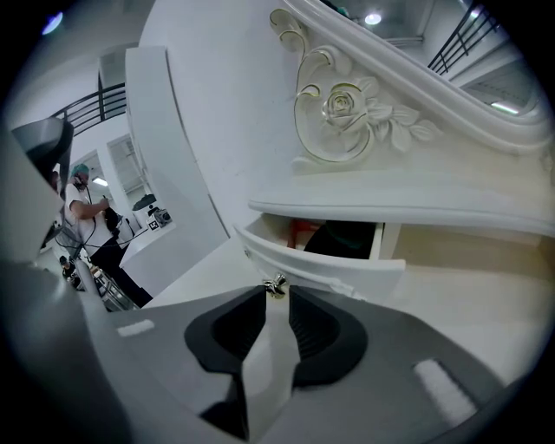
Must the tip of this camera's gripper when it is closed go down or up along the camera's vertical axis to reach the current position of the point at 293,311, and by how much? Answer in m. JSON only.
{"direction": "down", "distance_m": 0.020}

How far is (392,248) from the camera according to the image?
0.103 metres

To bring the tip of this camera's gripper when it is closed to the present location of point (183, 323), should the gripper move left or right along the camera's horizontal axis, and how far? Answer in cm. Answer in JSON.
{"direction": "left", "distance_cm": 3.9}

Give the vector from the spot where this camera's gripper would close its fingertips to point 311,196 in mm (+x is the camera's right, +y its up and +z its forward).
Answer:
(42, 79, 27)

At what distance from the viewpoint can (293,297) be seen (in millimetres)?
92

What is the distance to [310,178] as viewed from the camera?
0.217m

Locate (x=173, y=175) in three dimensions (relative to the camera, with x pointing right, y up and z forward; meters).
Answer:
(-0.535, 0.229, 0.535)

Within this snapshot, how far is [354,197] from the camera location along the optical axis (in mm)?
104

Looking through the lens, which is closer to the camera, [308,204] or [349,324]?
[349,324]

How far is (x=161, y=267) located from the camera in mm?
533

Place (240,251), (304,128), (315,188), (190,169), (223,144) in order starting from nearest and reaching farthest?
1. (315,188)
2. (304,128)
3. (240,251)
4. (223,144)
5. (190,169)

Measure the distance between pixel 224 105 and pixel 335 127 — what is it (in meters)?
0.379

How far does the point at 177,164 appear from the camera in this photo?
0.541m

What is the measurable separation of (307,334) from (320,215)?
0.301 ft

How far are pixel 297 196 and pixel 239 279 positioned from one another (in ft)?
0.478

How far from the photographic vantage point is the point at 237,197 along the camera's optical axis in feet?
1.744

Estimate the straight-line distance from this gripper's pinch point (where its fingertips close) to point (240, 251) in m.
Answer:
0.151

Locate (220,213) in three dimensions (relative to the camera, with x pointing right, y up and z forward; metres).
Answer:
(-0.345, 0.042, 0.740)

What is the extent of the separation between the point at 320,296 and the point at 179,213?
75.2 centimetres

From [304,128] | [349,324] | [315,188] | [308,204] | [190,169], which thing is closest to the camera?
[349,324]

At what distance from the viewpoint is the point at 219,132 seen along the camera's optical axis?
0.392m

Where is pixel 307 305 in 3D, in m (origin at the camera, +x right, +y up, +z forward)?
(0.019, -0.056, 0.076)

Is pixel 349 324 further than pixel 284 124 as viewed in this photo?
No

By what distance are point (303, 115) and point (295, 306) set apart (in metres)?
0.251

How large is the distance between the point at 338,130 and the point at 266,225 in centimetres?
17.2

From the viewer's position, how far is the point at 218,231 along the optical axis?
0.774 m

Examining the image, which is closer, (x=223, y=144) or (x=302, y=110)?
(x=302, y=110)
